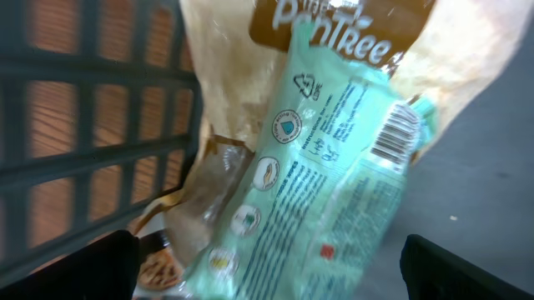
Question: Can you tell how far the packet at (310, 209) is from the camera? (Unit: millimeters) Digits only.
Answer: 115

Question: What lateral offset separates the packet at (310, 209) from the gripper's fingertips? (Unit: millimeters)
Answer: right by 19

